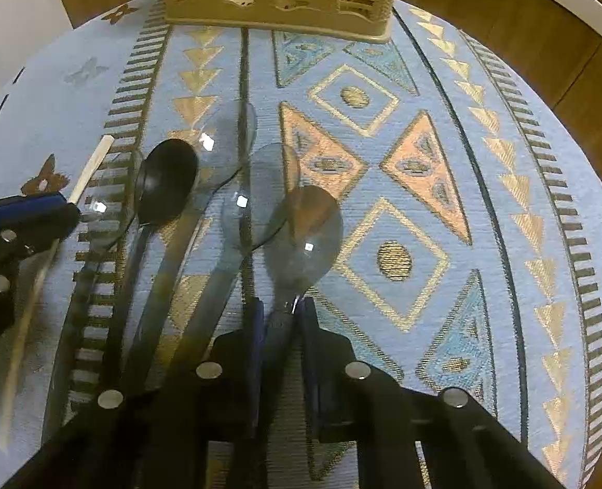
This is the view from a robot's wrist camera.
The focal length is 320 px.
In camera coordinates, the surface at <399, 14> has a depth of 9 inches.
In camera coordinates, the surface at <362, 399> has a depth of 3 inches.
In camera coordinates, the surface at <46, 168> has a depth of 6 inches.
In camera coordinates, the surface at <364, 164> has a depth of 6 inches.
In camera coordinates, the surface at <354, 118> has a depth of 7 inches.
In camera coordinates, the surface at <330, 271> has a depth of 5 inches.
